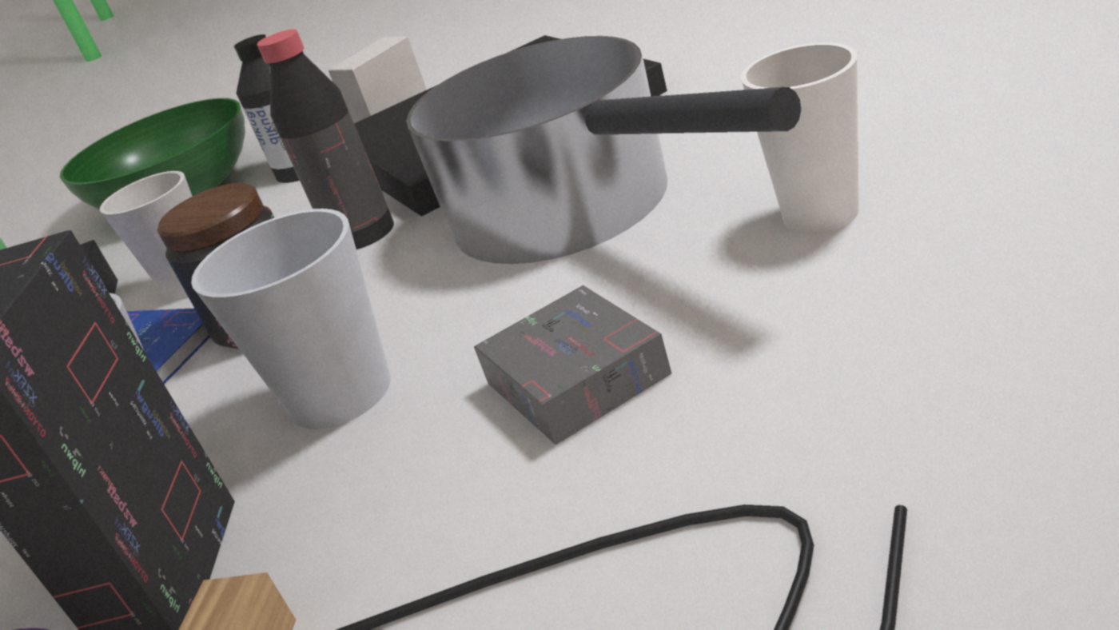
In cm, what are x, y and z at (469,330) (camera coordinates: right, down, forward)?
(-5.6, 1.0, 63.1)

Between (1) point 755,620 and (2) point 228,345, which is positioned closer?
(1) point 755,620

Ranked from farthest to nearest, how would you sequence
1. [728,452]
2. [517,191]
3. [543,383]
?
1. [517,191]
2. [543,383]
3. [728,452]

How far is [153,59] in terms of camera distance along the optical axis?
5.188 feet

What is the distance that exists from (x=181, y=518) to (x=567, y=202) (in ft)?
1.007

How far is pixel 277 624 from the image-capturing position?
444mm

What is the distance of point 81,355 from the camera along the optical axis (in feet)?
1.446

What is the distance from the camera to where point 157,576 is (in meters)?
0.454

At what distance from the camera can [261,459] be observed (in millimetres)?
575

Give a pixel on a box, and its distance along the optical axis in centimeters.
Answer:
(378, 77), 97.3 centimeters

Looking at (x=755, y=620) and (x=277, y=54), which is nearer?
(x=755, y=620)

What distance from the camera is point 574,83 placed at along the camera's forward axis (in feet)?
2.547

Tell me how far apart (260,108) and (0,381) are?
1.851 feet

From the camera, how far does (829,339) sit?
1.721 feet

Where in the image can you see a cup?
[819,137]

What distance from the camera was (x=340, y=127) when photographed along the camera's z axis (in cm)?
73.7

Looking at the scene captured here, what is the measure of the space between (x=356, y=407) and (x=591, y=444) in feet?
0.503

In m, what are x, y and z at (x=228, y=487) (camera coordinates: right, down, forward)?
(-0.185, 0.096, 0.561)

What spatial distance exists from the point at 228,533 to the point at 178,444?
0.189ft
